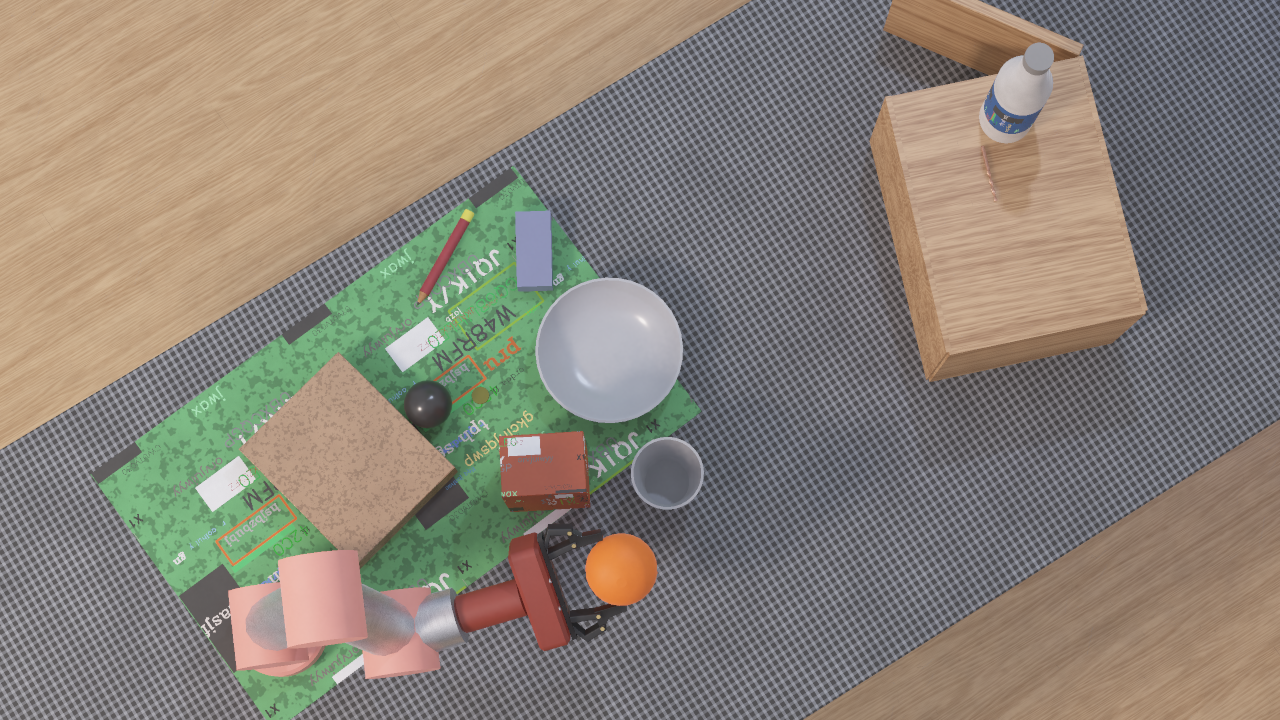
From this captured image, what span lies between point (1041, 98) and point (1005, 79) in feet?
0.142

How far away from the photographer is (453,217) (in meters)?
2.770

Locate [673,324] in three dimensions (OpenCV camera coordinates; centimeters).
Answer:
(3.9, -4.2, 270.9)

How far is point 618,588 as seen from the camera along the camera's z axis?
8.033 ft

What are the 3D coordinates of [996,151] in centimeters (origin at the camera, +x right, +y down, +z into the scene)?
(40.1, -23.4, 258.5)

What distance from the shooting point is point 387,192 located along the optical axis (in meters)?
3.675

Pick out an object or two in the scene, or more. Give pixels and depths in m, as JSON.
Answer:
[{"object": "coin", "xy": [480, 395], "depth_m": 2.732}]

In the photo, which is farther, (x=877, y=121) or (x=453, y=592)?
(x=877, y=121)

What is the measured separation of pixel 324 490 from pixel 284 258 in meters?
1.056

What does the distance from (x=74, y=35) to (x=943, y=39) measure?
1615mm

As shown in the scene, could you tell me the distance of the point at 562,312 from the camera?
272.6cm

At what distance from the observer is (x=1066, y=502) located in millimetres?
2710

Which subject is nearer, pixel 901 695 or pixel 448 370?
pixel 448 370

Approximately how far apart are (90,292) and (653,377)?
1.290m

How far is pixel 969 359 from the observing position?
2615 millimetres

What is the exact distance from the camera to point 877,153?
8.997ft

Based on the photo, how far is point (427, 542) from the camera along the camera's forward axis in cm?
270.5

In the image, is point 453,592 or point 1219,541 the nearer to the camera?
point 453,592
